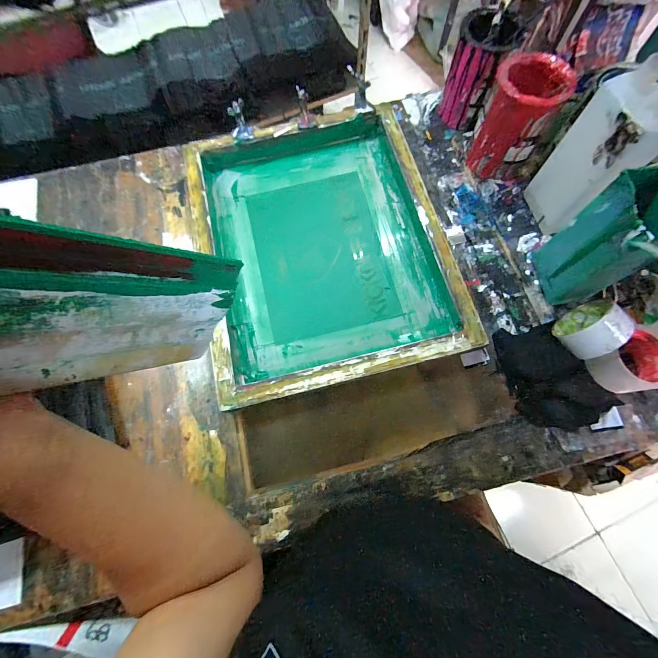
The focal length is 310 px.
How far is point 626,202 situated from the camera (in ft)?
1.12

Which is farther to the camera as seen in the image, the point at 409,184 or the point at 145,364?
the point at 409,184

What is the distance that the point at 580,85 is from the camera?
19.25 inches

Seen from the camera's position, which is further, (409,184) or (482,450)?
(409,184)

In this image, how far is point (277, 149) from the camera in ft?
2.01

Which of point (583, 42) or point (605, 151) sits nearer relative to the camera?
point (605, 151)

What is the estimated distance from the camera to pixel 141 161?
2.164ft

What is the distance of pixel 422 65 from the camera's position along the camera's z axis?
202.0cm

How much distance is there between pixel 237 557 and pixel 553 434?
44.1 cm

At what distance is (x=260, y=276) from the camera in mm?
549

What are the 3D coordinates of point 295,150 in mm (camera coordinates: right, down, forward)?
(-64, -345, 616)

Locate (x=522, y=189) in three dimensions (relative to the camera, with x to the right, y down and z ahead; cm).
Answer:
(35.1, -25.2, 56.0)

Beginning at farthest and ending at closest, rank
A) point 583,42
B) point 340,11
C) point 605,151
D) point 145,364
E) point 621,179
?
point 340,11, point 583,42, point 605,151, point 621,179, point 145,364

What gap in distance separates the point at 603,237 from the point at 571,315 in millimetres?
132

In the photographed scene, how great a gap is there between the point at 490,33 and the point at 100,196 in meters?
0.78

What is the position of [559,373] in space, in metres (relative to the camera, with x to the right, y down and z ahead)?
(0.345, 0.066, 0.459)

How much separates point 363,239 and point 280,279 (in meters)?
0.17

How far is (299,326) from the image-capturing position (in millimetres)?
519

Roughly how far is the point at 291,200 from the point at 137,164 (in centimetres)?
33.0

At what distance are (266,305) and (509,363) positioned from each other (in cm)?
39.8

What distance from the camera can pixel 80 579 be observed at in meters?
0.44

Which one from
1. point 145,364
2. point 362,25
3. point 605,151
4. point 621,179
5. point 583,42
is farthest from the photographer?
point 362,25

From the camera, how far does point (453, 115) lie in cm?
61.8
